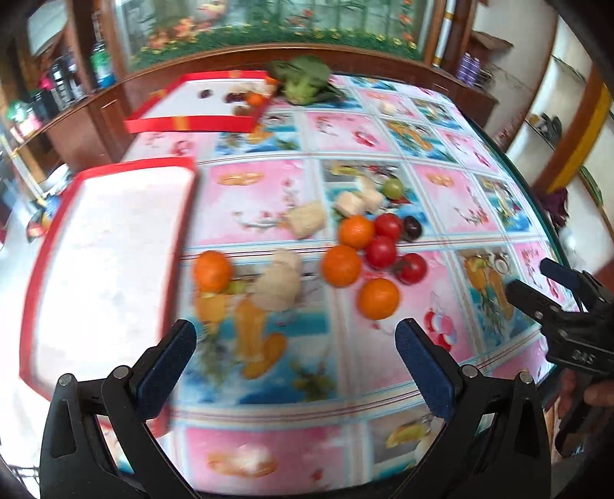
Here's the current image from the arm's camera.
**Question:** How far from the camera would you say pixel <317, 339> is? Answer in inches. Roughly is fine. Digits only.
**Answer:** 7

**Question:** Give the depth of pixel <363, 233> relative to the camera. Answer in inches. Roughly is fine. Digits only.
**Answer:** 8

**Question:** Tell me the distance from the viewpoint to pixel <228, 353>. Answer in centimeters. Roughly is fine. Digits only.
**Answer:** 17

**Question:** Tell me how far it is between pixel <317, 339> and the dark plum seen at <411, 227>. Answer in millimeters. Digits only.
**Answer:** 145

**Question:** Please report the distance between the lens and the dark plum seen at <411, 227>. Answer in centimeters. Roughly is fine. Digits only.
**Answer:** 22

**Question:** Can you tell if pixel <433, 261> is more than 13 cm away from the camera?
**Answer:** Yes

